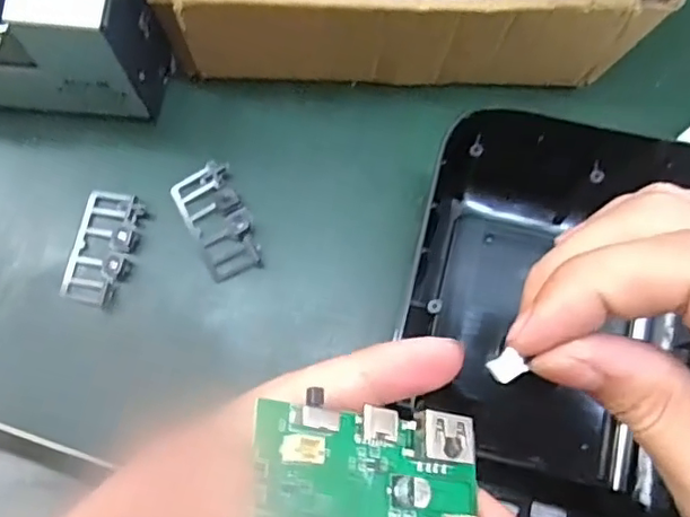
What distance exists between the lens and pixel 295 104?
0.319 metres

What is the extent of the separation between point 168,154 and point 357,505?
0.723 ft

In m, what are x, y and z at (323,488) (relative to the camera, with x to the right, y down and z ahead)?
(-0.004, 0.047, 0.132)

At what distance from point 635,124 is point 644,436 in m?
0.205

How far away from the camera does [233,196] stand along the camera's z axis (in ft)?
0.971

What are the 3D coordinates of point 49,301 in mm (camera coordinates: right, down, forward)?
(-133, 20, 285)

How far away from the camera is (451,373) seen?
0.159 meters

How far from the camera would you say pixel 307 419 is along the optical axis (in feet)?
0.423

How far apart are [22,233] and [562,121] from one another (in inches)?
10.21

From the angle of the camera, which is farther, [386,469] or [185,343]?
[185,343]

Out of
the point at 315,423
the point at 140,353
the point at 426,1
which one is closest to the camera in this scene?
the point at 315,423

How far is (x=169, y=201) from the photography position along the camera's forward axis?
0.302 meters

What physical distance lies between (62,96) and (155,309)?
0.106 meters

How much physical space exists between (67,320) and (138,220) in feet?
0.178

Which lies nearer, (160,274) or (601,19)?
(601,19)

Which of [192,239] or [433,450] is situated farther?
[192,239]

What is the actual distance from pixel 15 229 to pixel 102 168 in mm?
49

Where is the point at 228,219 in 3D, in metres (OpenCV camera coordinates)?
(-0.053, -0.018, 0.293)

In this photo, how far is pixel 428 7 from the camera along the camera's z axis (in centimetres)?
25.4

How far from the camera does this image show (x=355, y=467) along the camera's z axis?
5.40 inches

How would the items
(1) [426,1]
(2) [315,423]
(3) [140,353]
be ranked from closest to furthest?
1. (2) [315,423]
2. (1) [426,1]
3. (3) [140,353]

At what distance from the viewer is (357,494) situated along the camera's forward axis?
0.445 ft

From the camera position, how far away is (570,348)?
14.3 centimetres
